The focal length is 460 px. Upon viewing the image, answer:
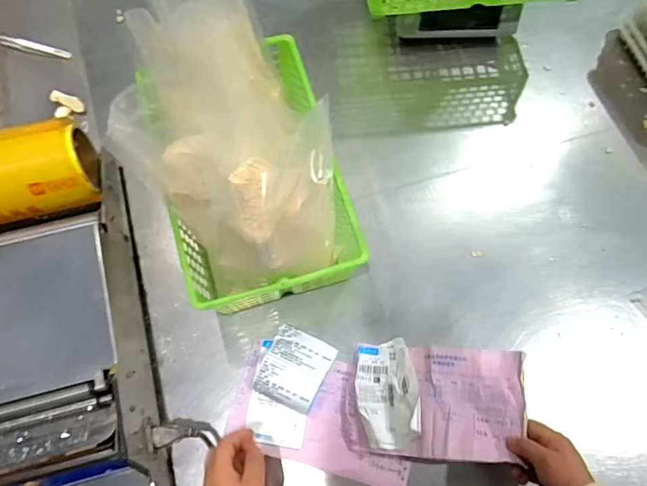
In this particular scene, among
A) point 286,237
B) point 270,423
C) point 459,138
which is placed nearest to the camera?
point 286,237

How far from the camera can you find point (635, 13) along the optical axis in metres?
0.751

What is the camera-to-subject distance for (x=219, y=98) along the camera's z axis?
0.523 meters

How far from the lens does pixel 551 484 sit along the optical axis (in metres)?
0.441

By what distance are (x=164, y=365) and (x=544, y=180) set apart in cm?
60.1

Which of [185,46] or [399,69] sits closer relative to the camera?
[185,46]

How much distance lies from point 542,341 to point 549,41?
485 millimetres

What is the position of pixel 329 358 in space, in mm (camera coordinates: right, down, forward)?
(8, 151, 578)

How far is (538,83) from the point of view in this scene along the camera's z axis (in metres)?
0.751

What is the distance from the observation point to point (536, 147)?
712 mm

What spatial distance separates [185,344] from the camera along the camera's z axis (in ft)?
1.970

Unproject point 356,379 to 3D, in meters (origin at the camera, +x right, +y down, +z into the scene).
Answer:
(0.043, 0.179, 0.576)

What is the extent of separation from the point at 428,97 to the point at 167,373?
55.9 centimetres

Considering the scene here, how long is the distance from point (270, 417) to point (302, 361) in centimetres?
8.0

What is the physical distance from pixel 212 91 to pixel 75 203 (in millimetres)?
236

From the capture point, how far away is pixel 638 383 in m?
0.585

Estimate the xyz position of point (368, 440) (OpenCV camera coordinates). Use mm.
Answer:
(55, 245, 538)

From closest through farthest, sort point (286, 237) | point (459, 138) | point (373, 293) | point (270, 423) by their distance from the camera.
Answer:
point (286, 237) < point (270, 423) < point (373, 293) < point (459, 138)

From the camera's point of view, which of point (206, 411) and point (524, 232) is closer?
point (206, 411)

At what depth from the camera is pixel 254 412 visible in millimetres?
564

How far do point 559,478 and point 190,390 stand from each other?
441mm

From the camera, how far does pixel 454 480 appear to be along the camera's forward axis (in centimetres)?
59.3

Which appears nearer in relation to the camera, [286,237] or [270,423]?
[286,237]
